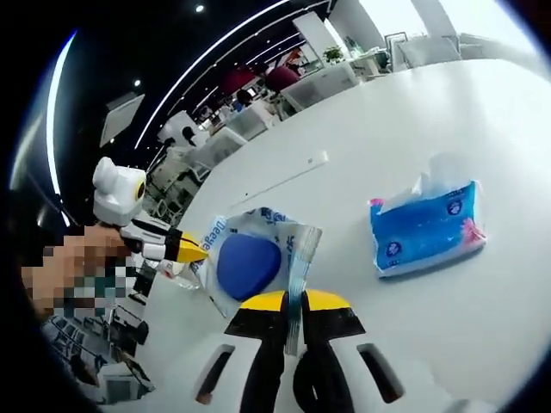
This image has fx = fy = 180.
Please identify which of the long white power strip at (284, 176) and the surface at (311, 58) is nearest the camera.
The long white power strip at (284, 176).
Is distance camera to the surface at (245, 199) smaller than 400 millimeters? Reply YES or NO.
NO.
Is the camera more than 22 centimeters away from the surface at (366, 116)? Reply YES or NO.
YES.
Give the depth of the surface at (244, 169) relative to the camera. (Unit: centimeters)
70.9 centimeters.
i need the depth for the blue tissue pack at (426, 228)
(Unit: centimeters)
15.3 centimeters.
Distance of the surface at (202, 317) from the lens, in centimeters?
29.5 centimeters.
